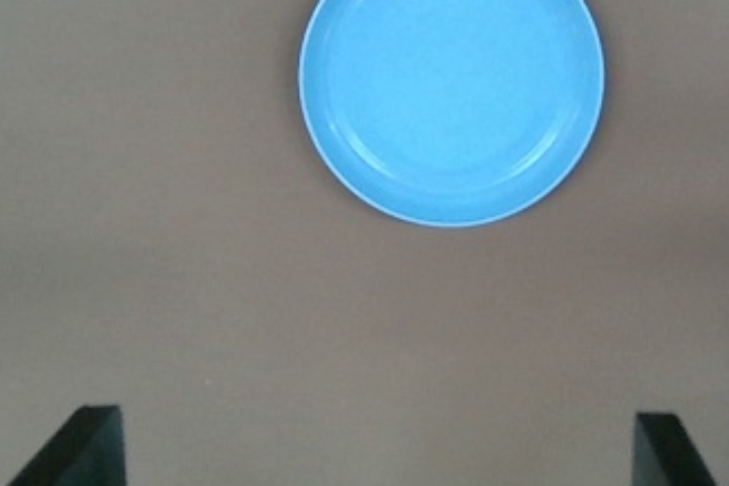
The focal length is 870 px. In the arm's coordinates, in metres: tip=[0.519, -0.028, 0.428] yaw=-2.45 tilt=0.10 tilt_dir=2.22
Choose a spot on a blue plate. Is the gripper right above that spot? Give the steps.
Blue plate: pixel (450, 59)
Where the gripper would land: (424, 72)
Error right in the image ≈ 0.018 m
Error up in the image ≈ 0.010 m
Image right, in the arm's axes = (cos(yaw), sin(yaw)) = (cos(-2.45), sin(-2.45)) = (-0.770, -0.638)
Image up, in the arm's axes = (-sin(yaw), cos(yaw)) = (0.638, -0.770)
Move = error right × image right + error up × image up = 0.018 × (-0.770, -0.638) + 0.010 × (0.638, -0.770) = (-0.007, -0.019) m
Target = tip + move = (0.519, -0.028) + (-0.007, -0.019) = (0.512, -0.047) m
Distance to move = √((-0.007)² + (-0.019)²) = 0.02025 m
Lined up (within 0.02 m)? 0.02025 ≥ 0.02, so no
